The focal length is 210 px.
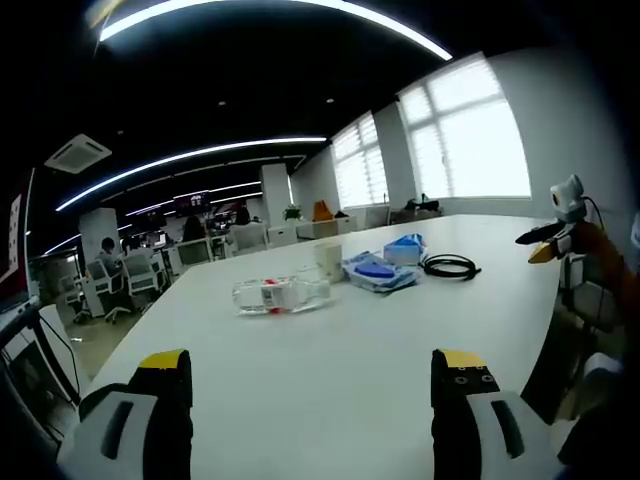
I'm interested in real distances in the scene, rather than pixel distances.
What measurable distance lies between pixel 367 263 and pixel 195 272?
2.529 feet

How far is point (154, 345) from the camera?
265mm

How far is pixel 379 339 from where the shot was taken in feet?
0.800

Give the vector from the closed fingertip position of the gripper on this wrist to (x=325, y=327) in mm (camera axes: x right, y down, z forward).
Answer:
(15, 57, 172)

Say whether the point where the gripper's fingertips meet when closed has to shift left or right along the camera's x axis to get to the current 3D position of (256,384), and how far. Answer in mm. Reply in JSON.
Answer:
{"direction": "left", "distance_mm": 62}

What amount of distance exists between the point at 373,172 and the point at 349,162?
83.4 cm

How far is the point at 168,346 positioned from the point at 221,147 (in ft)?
15.142

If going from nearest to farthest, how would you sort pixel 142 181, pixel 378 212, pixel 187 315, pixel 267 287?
pixel 267 287 → pixel 187 315 → pixel 378 212 → pixel 142 181

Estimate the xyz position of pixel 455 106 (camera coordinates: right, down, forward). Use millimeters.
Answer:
(1768, -1874, 1776)

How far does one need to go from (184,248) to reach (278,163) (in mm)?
3990

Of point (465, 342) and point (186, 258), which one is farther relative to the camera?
point (186, 258)

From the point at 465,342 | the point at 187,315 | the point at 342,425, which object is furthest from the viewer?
the point at 187,315

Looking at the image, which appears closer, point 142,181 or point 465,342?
point 465,342

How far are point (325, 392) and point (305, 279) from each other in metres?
0.376

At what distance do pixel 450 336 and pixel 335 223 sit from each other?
339.9 centimetres

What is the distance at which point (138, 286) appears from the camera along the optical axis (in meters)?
2.261

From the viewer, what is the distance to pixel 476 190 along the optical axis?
193.3 centimetres

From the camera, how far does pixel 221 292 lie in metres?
0.530

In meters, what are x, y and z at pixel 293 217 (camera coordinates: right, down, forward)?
(-0.438, -0.672, 3.932)

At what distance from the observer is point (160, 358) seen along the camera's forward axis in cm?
7.6

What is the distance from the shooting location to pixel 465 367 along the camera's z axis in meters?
0.068

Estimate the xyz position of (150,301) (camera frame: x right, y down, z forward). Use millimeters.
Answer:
(-2441, 704, 2357)

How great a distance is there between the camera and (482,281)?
31.8 centimetres

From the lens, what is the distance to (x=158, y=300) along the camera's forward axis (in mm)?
511

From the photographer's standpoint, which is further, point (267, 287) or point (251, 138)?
point (251, 138)

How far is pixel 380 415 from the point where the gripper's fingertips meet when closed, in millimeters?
100

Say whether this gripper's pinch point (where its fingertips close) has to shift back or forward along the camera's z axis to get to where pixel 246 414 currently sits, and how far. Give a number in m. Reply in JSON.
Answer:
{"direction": "forward", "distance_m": 0.023}
